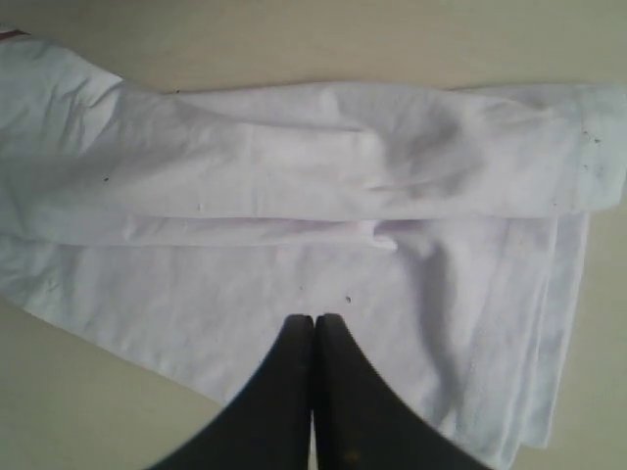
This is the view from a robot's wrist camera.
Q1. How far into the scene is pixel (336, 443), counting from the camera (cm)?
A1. 6.7 cm.

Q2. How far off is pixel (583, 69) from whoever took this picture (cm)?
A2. 24.3 cm.

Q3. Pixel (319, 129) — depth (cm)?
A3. 28.2 cm.

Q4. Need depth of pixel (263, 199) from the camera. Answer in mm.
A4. 286 mm.

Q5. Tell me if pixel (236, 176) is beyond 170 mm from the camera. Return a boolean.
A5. True

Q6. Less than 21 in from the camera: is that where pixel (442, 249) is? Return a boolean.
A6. True

